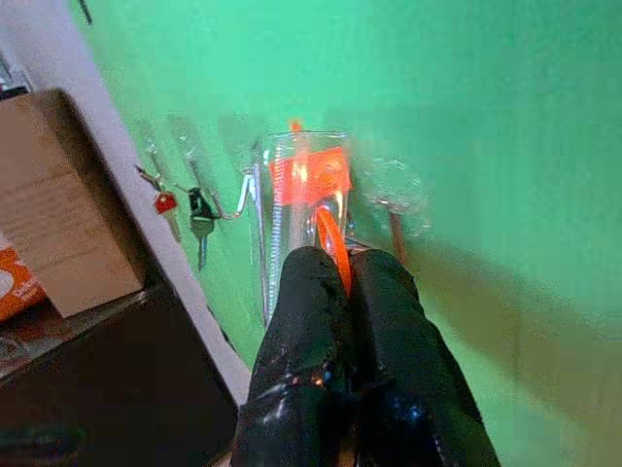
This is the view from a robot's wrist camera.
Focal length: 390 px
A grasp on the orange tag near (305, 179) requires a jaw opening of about 0.014 m.
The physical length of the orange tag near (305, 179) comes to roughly 0.023 m.
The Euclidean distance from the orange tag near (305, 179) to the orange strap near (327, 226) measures 0.016 m.
